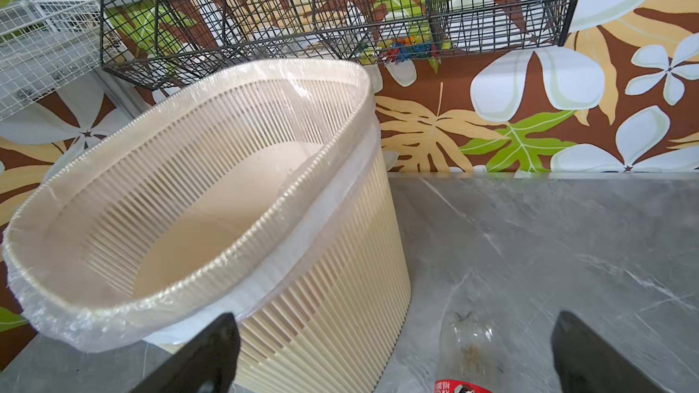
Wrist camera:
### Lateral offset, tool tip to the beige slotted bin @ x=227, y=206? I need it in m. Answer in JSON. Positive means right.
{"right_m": -0.197}

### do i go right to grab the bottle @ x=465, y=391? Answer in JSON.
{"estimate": true}

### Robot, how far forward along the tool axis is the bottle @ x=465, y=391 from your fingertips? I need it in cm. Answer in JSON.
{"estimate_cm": 10.3}

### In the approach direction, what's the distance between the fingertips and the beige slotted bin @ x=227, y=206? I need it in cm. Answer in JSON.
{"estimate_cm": 25.3}

